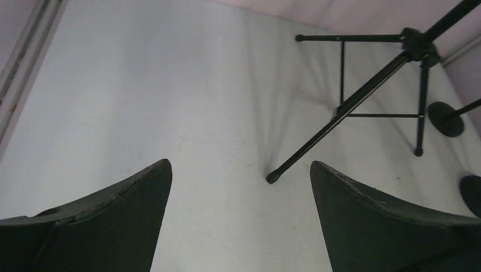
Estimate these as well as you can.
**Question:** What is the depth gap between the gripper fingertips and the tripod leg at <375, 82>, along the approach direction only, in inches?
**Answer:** roughly 9.3 inches

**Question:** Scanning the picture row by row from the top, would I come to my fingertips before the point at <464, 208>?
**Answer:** yes

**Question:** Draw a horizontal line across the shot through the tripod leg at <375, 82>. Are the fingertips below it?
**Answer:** yes

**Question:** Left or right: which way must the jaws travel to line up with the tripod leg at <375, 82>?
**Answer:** right

